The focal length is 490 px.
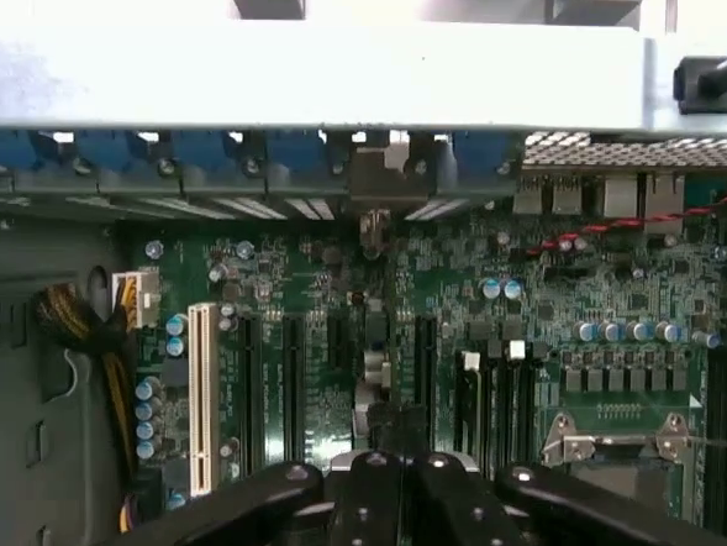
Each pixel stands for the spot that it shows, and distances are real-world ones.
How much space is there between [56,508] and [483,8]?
11.26 inches

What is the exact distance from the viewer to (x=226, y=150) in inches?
4.25

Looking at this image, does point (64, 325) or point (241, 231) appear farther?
point (241, 231)

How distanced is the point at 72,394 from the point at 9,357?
4.0 centimetres

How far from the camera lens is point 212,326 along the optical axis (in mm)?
219

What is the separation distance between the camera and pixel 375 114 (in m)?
0.077

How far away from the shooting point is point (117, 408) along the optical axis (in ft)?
0.709

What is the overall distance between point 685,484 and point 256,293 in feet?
0.750

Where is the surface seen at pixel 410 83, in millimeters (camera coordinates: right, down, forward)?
(8, -30, 77)

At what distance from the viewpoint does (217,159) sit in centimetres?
10.9

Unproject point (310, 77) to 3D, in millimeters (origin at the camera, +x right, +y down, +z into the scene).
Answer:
(-8, -31, 77)

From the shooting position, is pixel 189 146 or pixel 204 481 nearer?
pixel 189 146

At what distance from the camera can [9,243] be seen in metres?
0.155

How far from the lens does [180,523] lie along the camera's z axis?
0.270 feet

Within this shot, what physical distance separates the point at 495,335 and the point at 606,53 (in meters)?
0.166

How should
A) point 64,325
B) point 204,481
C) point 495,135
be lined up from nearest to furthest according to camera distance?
1. point 495,135
2. point 64,325
3. point 204,481

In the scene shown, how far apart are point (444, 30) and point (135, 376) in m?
0.210

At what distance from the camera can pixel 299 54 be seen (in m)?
0.076

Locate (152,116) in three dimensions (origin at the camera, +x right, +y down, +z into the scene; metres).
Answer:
(-0.033, -0.025, 0.076)

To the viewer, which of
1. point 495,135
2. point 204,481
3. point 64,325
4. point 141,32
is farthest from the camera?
point 204,481

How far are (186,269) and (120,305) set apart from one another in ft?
0.132

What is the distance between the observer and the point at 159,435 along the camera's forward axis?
227mm
